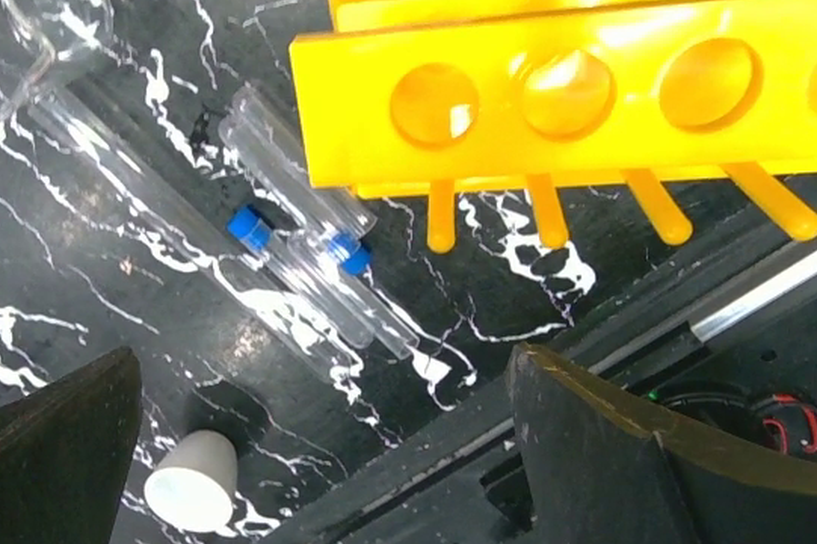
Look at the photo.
Q: Tell me the sideways offset of the yellow holed rack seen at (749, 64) relative to the end effector. A rough figure will do. Say it as you would aloud.
A: Right ten centimetres.
Q: How much does the wrist need to advance for the fingertips to be even with the yellow holed rack? A rough figure will do. Say it as you would aloud.
A: Five centimetres.
